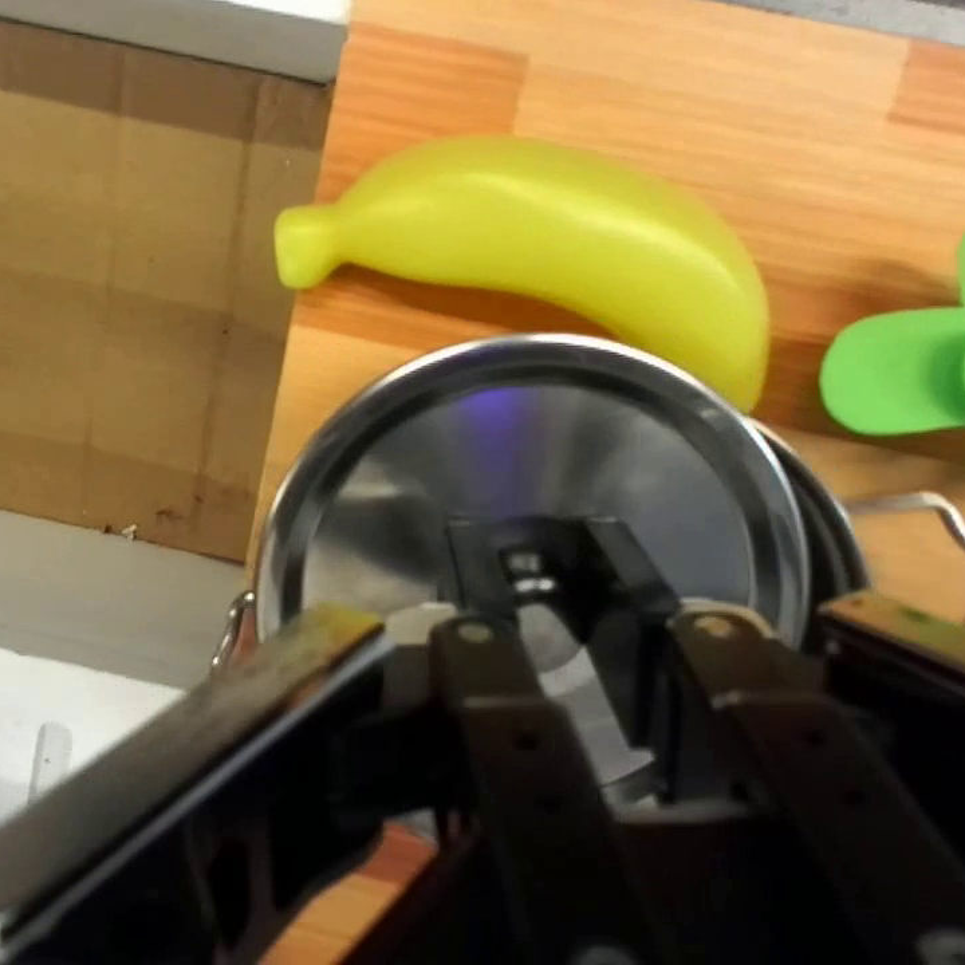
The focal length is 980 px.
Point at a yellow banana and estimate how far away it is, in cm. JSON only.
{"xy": [518, 216], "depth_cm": 19.0}
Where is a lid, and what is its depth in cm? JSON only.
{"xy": [386, 477], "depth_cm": 18.9}
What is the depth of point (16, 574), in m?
0.29
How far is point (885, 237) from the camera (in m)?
0.21
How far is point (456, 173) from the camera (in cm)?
19.2
